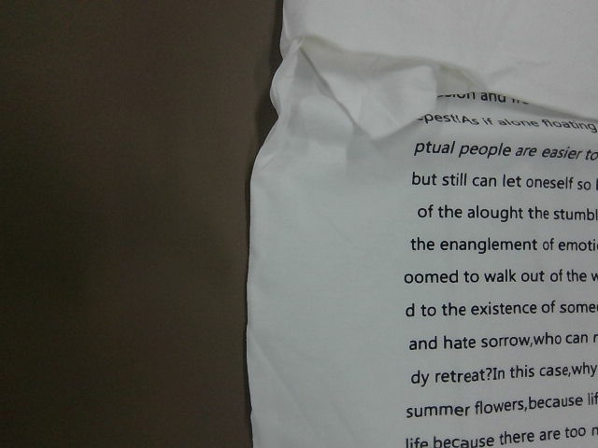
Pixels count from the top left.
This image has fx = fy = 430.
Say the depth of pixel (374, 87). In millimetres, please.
289 mm
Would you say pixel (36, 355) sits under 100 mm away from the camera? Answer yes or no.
no
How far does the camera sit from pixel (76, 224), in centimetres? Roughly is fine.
26 cm
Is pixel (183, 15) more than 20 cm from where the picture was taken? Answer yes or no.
yes
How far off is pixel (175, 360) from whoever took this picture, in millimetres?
266 mm
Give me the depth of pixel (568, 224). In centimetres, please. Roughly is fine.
32 cm
